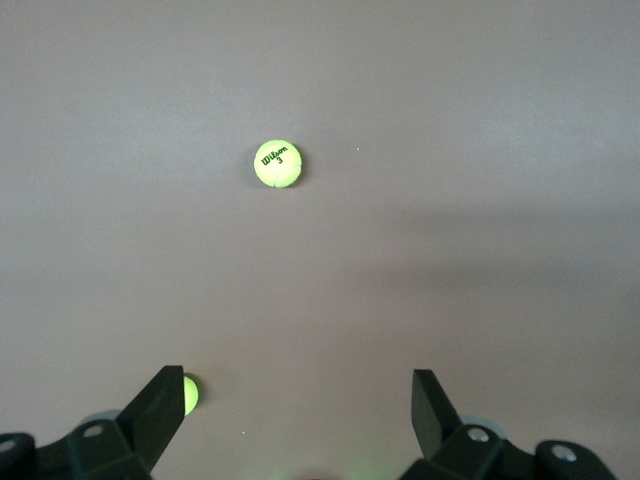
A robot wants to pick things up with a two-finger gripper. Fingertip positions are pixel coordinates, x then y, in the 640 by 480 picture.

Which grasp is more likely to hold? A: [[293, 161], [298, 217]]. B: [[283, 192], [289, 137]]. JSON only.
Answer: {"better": "B", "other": "finger_hits_object"}

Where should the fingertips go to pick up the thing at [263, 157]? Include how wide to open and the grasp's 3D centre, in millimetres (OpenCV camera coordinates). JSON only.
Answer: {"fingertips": [[276, 193], [282, 134]], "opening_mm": 87, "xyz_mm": [-65, -118, 573]}

